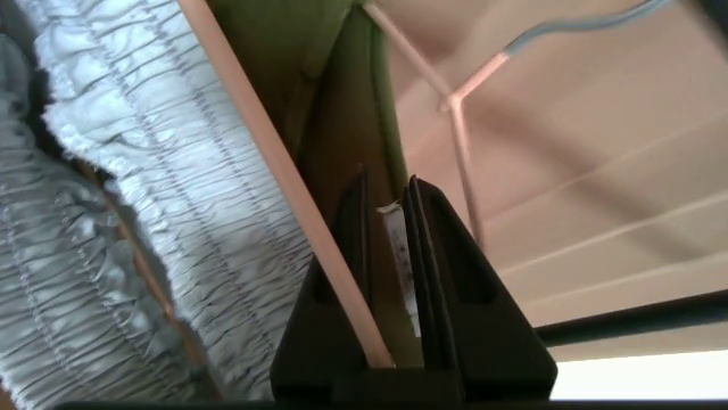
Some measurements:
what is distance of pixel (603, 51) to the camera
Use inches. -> 13.3
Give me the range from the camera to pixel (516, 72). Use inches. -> 14.6
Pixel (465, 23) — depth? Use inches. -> 12.9
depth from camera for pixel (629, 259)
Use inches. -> 26.0
